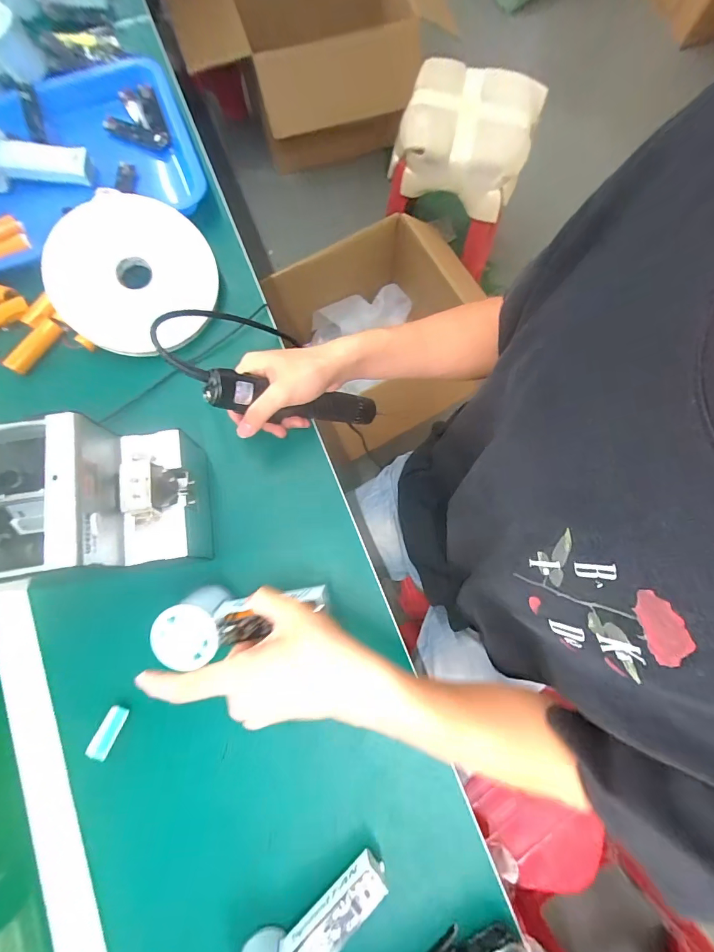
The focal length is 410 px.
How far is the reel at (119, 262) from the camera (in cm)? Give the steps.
Opposite edges: (41, 272), (219, 272)
Real size ≈ 20.6 cm
Size in pixels = 219 - 41 = 178 px
Depth = focal length · real size / size in pixels = 410 · 20.6 / 178 = 47.4 cm
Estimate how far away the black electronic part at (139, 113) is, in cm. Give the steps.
Opposite edges: (103, 126), (167, 126)
Real size ≈ 8.5 cm
Size in pixels = 167 - 103 = 64 px
Depth = focal length · real size / size in pixels = 410 · 8.5 / 64 = 54.5 cm
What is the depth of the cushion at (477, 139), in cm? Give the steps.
Opposite edges: (517, 71), (469, 218)
Real size ≈ 37.4 cm
Size in pixels = √((517 - 469)² + (218 - 71)²) = 155 px
Depth = focal length · real size / size in pixels = 410 · 37.4 / 155 = 98.9 cm
